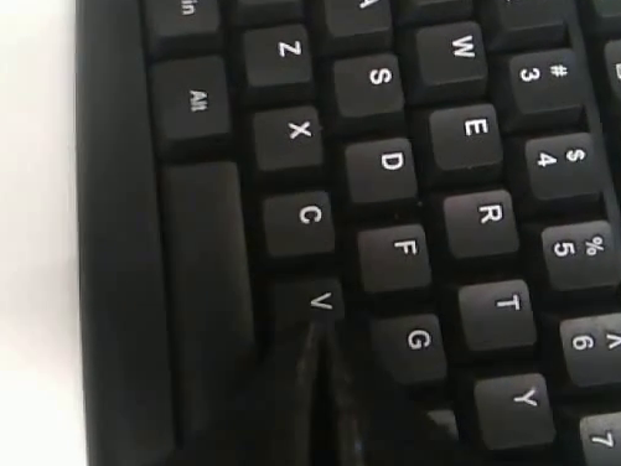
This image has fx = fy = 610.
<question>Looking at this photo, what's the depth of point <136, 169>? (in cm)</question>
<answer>13.5cm</answer>
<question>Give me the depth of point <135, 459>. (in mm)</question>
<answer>126mm</answer>
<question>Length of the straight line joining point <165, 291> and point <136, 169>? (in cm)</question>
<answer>2.8cm</answer>
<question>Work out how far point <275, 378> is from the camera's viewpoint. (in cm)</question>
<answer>9.1cm</answer>
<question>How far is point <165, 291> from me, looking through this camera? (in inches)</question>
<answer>5.2in</answer>
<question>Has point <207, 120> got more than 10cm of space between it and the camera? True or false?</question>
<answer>true</answer>
